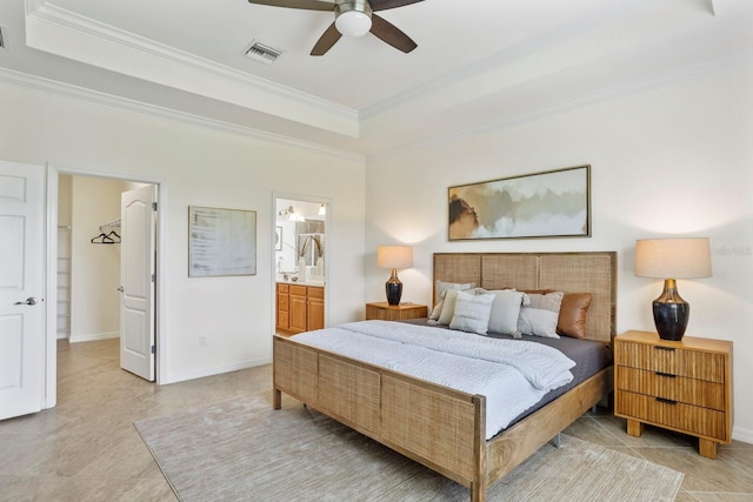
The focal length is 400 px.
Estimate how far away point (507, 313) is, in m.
3.344
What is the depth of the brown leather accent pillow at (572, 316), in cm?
336.7
